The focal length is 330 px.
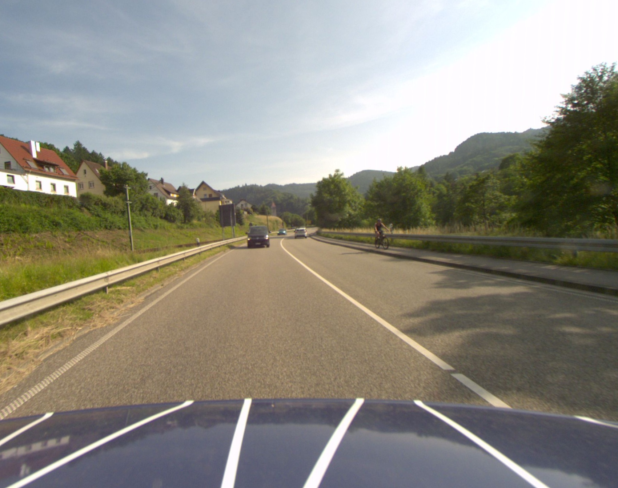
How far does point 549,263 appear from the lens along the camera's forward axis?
439 inches

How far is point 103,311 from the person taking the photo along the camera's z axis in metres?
5.96

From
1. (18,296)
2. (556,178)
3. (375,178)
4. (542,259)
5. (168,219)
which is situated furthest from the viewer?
(375,178)

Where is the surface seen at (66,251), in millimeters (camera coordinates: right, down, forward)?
(-22544, 755, 27076)

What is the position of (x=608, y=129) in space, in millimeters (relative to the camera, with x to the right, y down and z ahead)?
(16997, -6734, 22758)

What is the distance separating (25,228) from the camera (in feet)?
82.2

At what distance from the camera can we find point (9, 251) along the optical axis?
22.0 meters

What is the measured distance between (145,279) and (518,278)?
1044 centimetres

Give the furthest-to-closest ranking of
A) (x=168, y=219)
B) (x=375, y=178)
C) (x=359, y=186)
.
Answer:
1. (x=375, y=178)
2. (x=359, y=186)
3. (x=168, y=219)

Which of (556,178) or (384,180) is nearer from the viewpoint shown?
(556,178)

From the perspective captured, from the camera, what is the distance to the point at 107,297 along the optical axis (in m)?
6.82

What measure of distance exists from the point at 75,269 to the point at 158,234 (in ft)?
130

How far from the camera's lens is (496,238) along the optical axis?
46.0 ft

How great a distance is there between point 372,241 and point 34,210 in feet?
104

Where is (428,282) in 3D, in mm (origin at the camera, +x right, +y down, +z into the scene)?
(3194, 1064, 10126)

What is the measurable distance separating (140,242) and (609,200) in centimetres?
4044

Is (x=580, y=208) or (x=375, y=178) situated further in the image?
(x=375, y=178)

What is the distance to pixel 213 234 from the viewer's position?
215ft

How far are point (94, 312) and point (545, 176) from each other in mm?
26272

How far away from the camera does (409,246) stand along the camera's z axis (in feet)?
64.2

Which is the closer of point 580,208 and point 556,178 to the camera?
point 580,208

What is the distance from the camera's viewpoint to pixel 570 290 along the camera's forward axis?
8.50 m

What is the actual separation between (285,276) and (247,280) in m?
1.45
